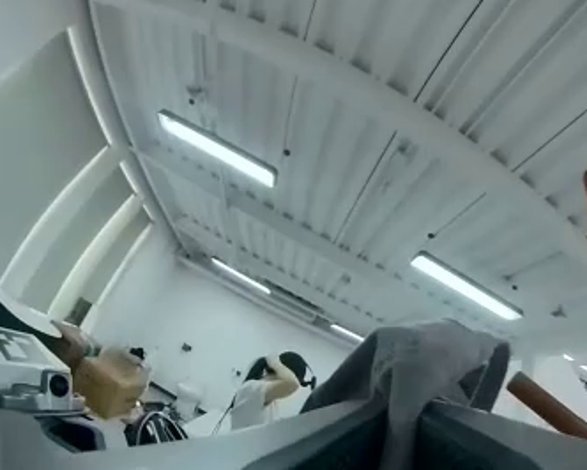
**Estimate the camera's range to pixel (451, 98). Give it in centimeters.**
About 121 cm.

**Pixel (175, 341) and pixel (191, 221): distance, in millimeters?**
About 2364 mm.

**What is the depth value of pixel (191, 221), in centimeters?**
About 506 cm.

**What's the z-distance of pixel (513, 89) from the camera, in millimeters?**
About 951 mm.

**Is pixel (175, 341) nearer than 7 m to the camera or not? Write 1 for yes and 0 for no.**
1

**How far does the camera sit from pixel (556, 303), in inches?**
About 67 in.

